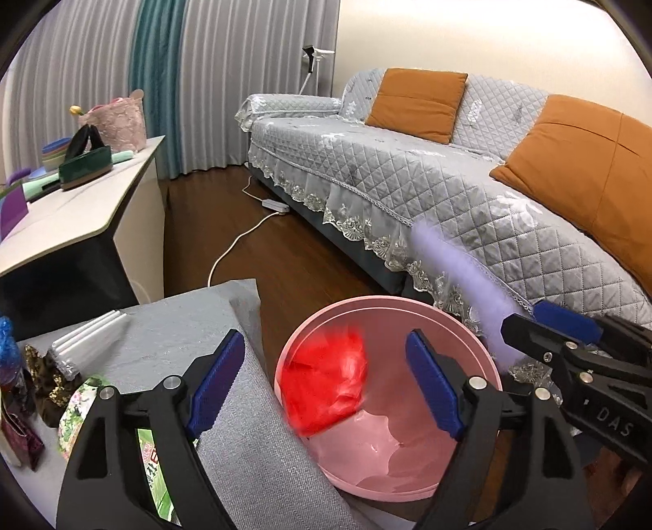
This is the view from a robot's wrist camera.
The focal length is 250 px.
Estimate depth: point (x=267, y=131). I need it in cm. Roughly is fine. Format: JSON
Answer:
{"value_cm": 109}
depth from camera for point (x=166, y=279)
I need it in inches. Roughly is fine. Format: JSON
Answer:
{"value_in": 28}
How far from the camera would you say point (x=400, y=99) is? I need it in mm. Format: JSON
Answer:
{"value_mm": 1016}
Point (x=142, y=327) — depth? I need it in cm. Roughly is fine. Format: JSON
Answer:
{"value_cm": 20}
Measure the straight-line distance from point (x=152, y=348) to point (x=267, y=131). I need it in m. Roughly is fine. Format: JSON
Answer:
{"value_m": 1.18}
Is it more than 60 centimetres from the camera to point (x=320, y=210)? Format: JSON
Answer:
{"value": true}
